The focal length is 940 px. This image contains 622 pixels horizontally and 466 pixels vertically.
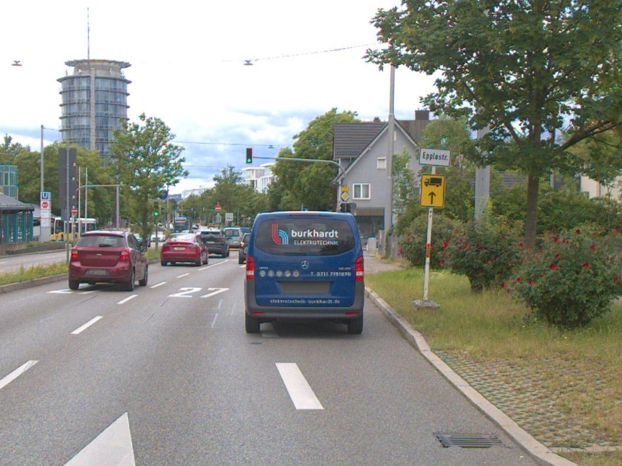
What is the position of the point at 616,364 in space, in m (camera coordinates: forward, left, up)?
(10.98, -3.48, -1.43)

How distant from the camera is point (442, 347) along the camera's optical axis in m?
12.8

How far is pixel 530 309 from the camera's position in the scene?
17.1 meters

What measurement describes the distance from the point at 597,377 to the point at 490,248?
458 inches

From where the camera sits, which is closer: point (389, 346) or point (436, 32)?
point (389, 346)

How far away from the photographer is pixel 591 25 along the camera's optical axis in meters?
15.3

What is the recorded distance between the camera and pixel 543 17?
17.3 metres

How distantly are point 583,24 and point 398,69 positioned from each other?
4.01 meters

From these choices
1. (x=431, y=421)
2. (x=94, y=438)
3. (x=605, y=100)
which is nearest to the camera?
(x=94, y=438)

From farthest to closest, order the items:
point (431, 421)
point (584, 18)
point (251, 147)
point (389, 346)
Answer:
point (251, 147) > point (584, 18) > point (389, 346) > point (431, 421)

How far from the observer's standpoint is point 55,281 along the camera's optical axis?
2712 cm

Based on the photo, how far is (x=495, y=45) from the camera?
49.4ft

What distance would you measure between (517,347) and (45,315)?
887 centimetres

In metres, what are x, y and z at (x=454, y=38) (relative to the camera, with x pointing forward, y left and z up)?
(16.06, -2.42, 3.12)

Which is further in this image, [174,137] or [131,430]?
[174,137]

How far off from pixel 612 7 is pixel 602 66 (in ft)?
4.89

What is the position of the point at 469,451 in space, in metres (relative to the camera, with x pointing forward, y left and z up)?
(6.89, -1.14, -1.51)

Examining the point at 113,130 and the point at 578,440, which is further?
the point at 113,130

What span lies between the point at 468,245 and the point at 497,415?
13439 mm

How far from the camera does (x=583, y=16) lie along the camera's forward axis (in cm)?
1758

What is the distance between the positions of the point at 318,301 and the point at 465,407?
5510 millimetres

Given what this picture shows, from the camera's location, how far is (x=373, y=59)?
18123 millimetres

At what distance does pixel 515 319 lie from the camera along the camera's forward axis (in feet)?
50.7
